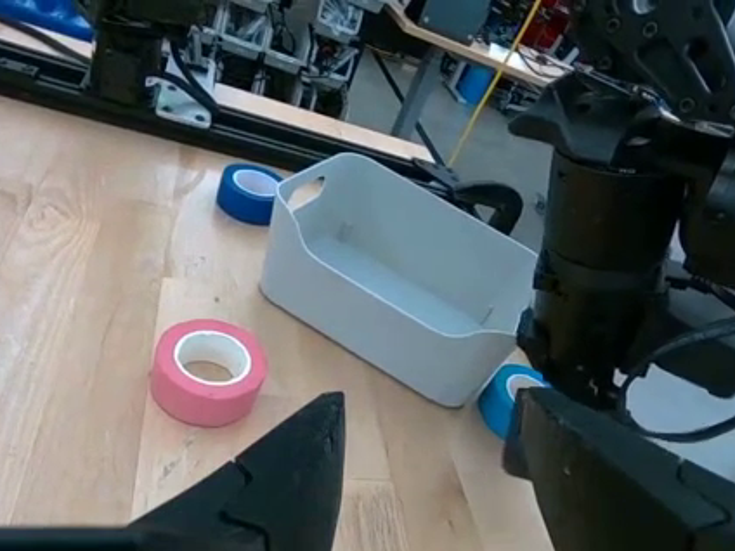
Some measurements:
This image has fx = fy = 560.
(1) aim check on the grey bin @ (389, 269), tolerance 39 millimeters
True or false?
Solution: false
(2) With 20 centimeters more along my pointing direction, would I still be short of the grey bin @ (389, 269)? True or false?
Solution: true
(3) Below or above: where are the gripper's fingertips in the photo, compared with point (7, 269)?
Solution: In the photo, the gripper's fingertips are below point (7, 269).
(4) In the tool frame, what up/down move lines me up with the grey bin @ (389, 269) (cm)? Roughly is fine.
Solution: Go 8 centimeters down.
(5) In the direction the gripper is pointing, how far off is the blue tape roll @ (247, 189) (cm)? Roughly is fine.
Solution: The blue tape roll @ (247, 189): 38 centimeters.
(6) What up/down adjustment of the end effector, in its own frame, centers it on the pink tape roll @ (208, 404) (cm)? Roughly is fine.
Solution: It's 9 centimeters down in the gripper's frame.
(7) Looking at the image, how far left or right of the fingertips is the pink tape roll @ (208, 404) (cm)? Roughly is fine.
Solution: From here, 10 centimeters left.
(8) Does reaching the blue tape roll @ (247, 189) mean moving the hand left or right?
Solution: Hmm, left.
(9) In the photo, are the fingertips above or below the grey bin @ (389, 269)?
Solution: In the photo, the fingertips are below the grey bin @ (389, 269).
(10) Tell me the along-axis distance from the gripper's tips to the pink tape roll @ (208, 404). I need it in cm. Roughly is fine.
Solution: Around 17 centimeters forward.
